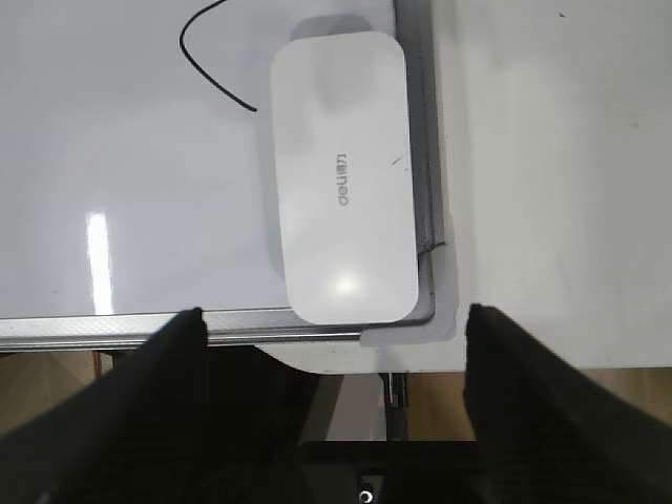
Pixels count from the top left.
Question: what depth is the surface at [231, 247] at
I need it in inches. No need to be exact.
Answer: Estimated at 10 in.

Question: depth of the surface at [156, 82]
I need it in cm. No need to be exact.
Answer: It's 26 cm away.

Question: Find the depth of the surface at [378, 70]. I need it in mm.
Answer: The camera is 222 mm from the surface at [378, 70].

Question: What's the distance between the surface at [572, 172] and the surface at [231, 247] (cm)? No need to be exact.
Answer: Around 17 cm, point to point.

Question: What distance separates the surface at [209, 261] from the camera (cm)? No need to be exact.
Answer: The surface at [209, 261] sits about 27 cm away.

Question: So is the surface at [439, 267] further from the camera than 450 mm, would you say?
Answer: No

